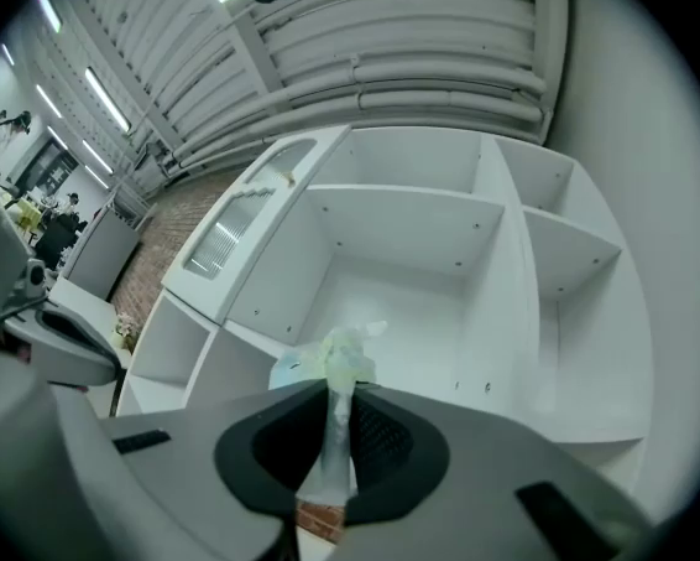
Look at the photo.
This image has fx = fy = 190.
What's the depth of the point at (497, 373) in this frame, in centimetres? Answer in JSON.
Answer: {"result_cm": 18.8}
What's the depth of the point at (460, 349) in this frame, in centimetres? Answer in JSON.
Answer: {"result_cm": 36.0}
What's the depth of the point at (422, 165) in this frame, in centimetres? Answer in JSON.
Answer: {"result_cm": 52.7}
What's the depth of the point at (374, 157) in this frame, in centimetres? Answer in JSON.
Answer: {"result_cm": 56.2}
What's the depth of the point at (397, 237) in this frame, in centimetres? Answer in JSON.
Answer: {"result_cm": 42.5}
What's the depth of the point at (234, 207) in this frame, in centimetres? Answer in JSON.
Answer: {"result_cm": 41.8}
